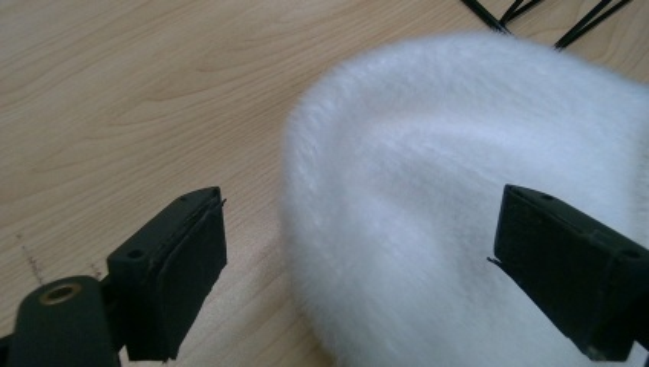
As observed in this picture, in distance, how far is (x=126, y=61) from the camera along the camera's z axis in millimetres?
179

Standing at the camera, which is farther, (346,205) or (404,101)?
(404,101)

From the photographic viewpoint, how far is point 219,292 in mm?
144

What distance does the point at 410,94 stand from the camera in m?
0.18

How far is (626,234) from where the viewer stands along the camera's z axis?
15.7 centimetres

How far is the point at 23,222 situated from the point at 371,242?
0.518 feet

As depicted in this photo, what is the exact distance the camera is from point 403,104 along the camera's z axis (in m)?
0.18

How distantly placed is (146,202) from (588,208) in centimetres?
21.3

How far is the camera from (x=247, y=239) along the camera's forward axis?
151mm

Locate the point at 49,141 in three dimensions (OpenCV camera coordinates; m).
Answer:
(-0.135, -0.021, 0.163)

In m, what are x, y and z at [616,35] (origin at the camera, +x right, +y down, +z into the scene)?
(0.175, -0.088, 0.196)

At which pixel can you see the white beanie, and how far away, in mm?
(459, 199), 154 mm

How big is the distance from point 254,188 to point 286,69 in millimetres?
70

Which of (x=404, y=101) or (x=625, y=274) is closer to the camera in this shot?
(x=625, y=274)

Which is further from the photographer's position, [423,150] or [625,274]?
[423,150]

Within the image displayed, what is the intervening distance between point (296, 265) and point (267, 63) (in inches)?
4.30

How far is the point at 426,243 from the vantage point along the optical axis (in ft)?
0.48

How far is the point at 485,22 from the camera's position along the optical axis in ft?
0.64
